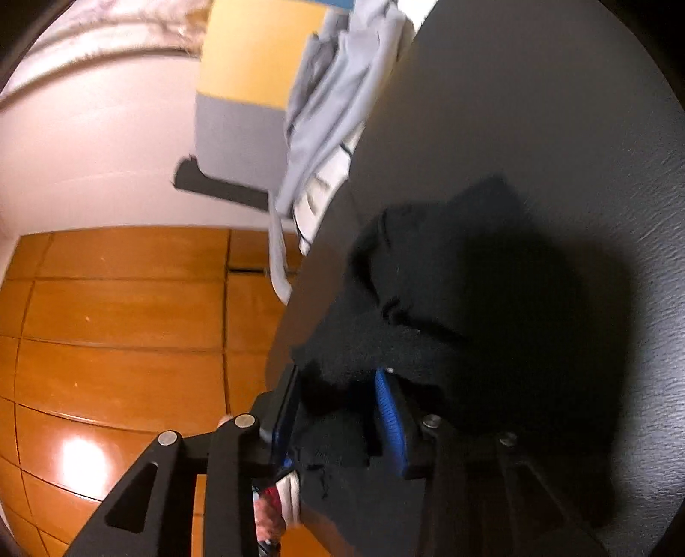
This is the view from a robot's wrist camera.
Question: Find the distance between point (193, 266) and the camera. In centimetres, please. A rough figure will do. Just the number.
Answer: 123

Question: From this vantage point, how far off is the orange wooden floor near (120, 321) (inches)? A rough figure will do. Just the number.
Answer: 37

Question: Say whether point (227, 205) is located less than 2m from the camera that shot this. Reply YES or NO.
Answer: YES

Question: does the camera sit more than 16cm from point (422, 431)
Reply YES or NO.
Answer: NO

